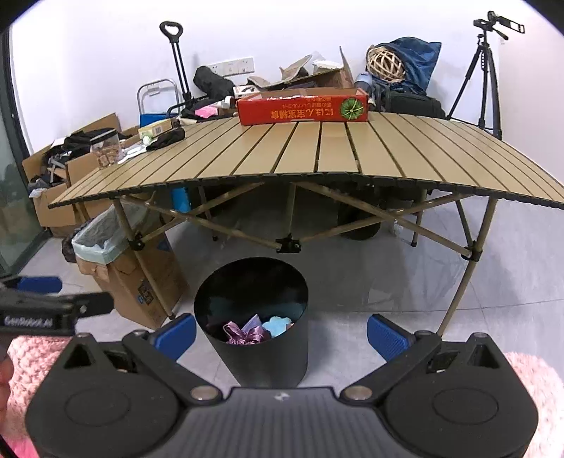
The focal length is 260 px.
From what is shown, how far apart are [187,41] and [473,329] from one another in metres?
1.848

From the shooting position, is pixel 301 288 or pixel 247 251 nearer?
pixel 301 288

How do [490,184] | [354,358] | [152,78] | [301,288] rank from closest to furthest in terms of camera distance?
[490,184] → [301,288] → [354,358] → [152,78]

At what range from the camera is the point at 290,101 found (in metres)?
0.566

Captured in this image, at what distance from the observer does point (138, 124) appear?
1.334 meters

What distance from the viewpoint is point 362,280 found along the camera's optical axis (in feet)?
2.760

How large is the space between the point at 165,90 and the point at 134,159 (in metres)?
1.041

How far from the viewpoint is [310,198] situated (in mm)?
1307

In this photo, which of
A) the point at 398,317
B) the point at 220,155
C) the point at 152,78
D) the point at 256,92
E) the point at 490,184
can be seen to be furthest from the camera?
the point at 152,78

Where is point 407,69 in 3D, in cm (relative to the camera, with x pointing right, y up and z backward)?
(54.6, 81.4, -84.8)

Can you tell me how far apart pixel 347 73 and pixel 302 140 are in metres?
0.642

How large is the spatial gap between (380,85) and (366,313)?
0.746 metres

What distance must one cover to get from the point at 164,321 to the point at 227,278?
0.390m

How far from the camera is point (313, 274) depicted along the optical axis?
2.925 ft

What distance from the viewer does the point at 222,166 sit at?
0.393 meters

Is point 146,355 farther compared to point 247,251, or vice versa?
point 247,251

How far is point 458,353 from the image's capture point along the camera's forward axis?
70mm

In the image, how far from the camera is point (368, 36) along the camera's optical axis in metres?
0.918

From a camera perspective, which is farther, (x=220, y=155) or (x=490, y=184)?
(x=220, y=155)

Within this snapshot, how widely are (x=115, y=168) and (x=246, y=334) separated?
542 millimetres

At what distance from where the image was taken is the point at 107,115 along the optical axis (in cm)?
128.5

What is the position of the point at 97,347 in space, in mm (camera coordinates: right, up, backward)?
(-62, -31, -67)

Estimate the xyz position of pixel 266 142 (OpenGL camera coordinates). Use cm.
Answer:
(-3.3, 21.8, -47.7)
